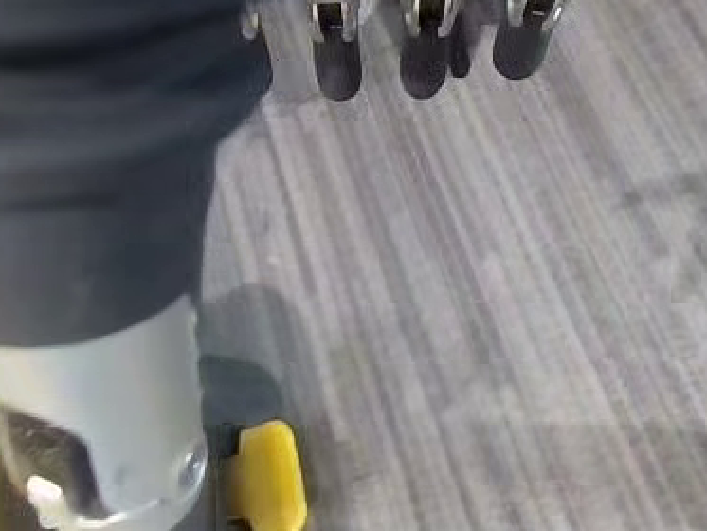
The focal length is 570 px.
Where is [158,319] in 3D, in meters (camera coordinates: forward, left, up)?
(0.063, 0.022, -0.006)

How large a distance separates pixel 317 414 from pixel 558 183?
398mm

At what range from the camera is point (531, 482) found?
23.30 inches

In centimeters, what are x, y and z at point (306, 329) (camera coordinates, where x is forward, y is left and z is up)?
(75.8, 6.3, -8.3)

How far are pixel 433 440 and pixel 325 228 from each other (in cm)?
30.5

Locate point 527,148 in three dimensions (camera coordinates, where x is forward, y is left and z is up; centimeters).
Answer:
(66.8, -20.5, 13.8)

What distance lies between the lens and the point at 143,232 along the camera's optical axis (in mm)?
58

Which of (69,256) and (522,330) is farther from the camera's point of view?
(522,330)

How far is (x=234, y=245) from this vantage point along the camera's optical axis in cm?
85.3

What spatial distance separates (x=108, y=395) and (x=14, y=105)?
3.3 cm

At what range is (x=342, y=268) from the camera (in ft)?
2.47

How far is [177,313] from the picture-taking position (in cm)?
6.6

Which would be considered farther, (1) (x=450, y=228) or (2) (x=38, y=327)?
(1) (x=450, y=228)

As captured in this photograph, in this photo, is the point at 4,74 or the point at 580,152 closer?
the point at 4,74

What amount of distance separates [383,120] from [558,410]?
1.386ft

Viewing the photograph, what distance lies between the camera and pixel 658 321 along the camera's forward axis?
571 millimetres

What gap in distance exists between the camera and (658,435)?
55.2 cm

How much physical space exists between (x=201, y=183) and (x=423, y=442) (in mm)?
629

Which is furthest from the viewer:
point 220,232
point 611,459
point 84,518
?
point 220,232

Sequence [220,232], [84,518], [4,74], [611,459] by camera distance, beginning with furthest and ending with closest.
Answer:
[220,232] → [611,459] → [84,518] → [4,74]

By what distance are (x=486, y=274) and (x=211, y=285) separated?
41.5cm

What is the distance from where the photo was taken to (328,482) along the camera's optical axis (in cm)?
69.2

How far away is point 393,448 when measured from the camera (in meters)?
0.67
